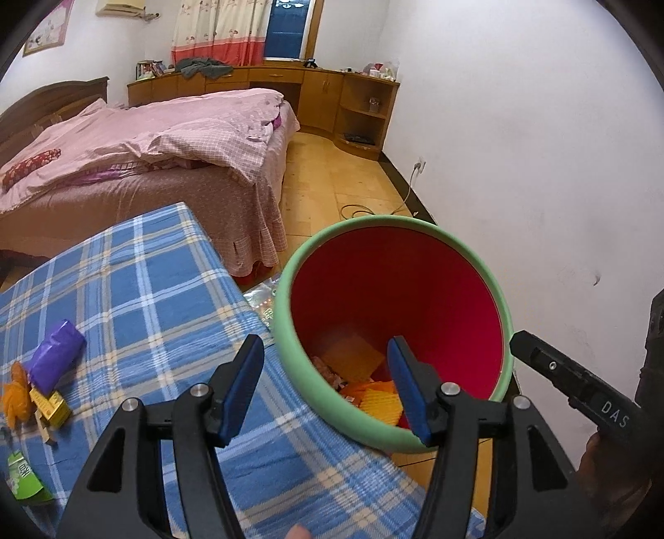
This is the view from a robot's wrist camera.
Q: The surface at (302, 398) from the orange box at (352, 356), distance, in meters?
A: 0.255
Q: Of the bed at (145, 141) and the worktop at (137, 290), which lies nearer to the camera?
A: worktop
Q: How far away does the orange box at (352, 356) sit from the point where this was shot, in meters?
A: 0.405
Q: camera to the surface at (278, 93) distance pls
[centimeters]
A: 156.8
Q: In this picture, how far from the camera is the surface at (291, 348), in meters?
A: 0.165
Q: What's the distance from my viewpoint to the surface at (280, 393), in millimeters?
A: 163
